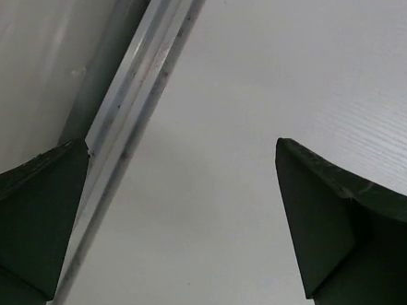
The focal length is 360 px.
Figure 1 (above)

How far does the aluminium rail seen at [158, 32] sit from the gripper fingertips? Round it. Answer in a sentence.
The distance separating the aluminium rail seen at [158, 32] from the fingertips is 19 cm.
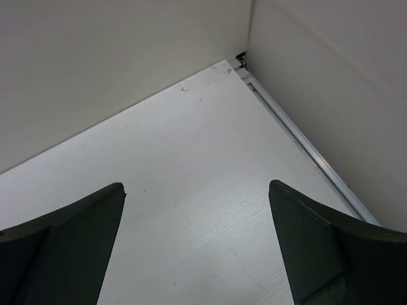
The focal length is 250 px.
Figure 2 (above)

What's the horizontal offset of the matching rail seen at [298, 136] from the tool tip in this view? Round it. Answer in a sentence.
In the left-right direction, the matching rail seen at [298, 136] is displaced from the claw by 18 cm right.
